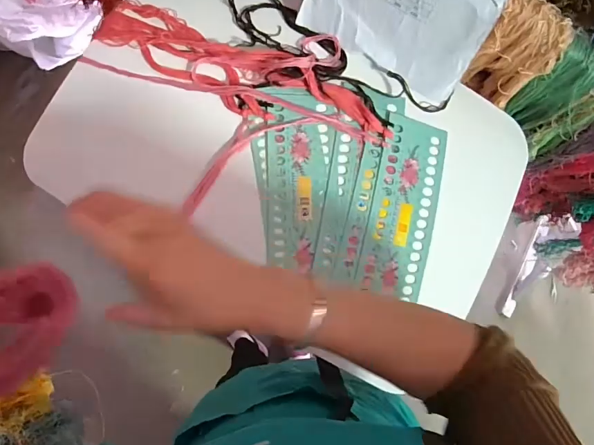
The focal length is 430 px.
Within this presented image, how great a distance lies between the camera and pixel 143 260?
28.7 cm

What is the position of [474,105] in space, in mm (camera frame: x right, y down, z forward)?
(235, -150, 509)

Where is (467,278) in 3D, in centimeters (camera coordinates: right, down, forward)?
(20.6, 6.7, 48.0)

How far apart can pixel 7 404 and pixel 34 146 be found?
2.047 feet

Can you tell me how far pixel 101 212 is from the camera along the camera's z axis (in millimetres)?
306

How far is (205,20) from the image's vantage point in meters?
0.500

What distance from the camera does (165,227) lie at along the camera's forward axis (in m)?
0.300

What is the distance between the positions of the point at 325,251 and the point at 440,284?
0.145 meters

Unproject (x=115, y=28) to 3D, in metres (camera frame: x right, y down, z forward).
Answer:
(-0.235, -0.261, 0.487)

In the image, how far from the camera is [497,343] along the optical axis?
1.013ft

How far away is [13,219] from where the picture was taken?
1.336 meters

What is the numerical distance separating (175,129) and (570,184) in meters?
0.625

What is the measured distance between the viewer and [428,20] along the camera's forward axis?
436mm

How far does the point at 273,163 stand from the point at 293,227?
77 mm

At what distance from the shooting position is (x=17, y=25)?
1.278m

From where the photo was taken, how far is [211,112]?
18.70 inches
